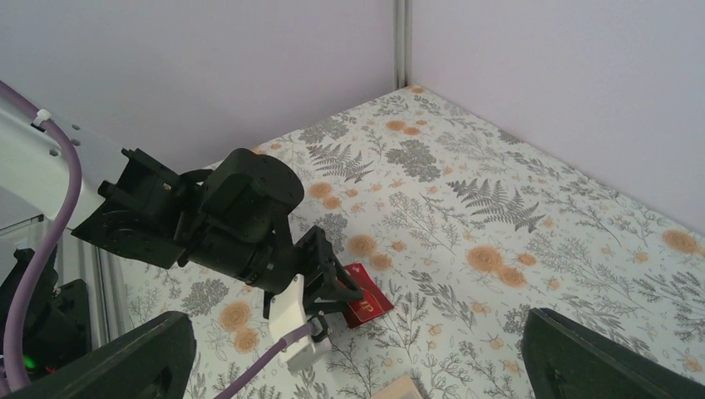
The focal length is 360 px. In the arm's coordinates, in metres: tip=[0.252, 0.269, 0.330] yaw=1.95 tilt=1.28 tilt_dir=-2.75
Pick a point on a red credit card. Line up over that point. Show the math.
Red credit card: pixel (375, 305)
Going straight down, the gripper lands: below the picture
Error right in the picture ≈ -0.004 m
Error up in the picture ≈ 0.202 m
Picture right, in the arm's axes = (cos(yaw), sin(yaw)) = (cos(1.95), sin(1.95)) = (-0.370, 0.929)
Picture up, in the arm's axes = (-sin(yaw), cos(yaw)) = (-0.929, -0.370)
Move = error right × picture right + error up × picture up = -0.004 × (-0.370, 0.929) + 0.202 × (-0.929, -0.370) = (-0.186, -0.078) m
Goal = tip + move = (0.252, 0.269) + (-0.186, -0.078) = (0.066, 0.191) m
Distance to move = √((-0.186)² + (-0.078)²) = 0.202 m
Lined up before the move (within 0.02 m)? 0.202 ≥ 0.02, so no
